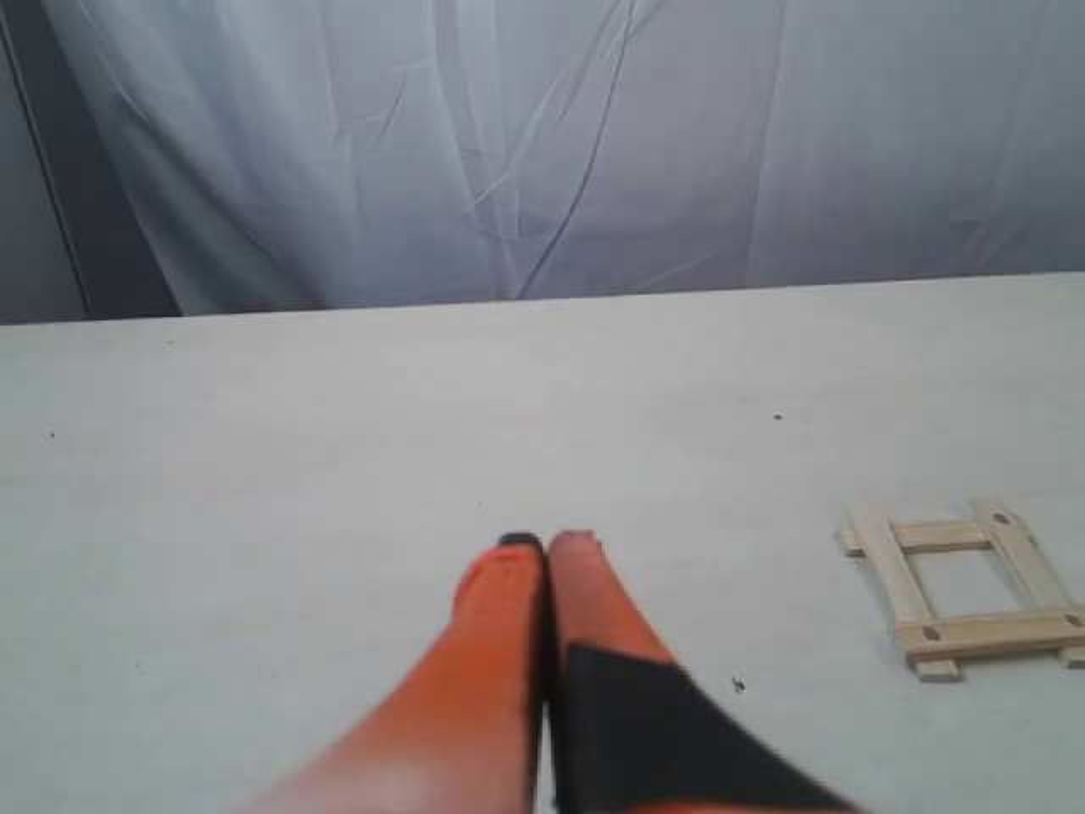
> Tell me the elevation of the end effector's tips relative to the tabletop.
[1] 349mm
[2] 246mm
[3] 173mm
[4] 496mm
2
